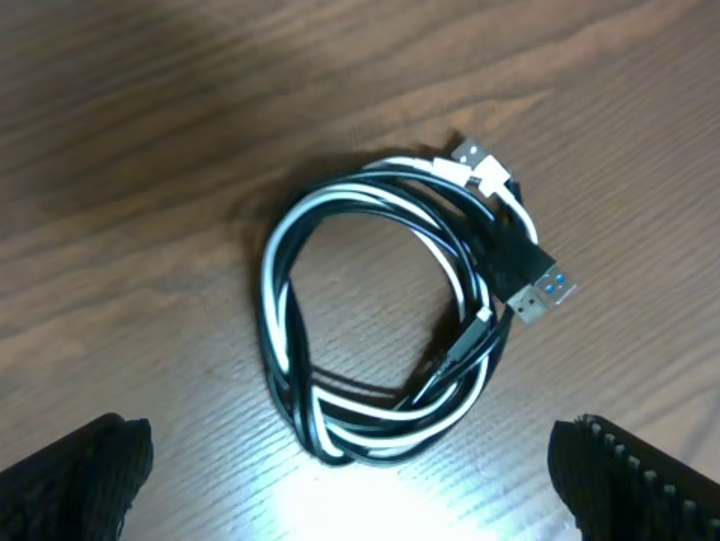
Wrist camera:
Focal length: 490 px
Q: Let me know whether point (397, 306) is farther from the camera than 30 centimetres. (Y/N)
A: N
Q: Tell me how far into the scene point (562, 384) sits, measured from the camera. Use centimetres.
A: 24.2
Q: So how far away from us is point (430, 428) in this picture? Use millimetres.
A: 206
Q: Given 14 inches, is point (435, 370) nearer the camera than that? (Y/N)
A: Y
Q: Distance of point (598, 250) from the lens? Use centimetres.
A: 24.8
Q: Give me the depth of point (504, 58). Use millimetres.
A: 238
